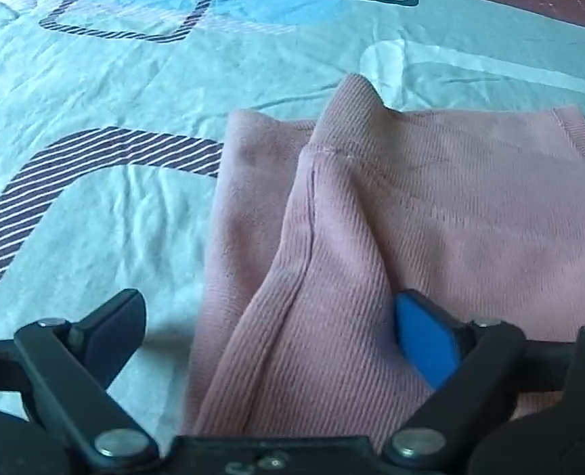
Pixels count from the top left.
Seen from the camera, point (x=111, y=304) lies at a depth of 12.1 centimeters.
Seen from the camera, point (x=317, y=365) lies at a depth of 13.9 centimeters.
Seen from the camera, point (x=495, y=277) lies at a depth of 17.6 centimeters.
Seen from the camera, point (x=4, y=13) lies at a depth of 28.6 centimeters.
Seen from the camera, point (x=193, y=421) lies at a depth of 12.7 centimeters.
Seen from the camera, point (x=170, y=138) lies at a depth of 22.1 centimeters.
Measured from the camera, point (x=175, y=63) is 26.4 centimeters away.
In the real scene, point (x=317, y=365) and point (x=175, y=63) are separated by 19.6 centimeters, point to point.
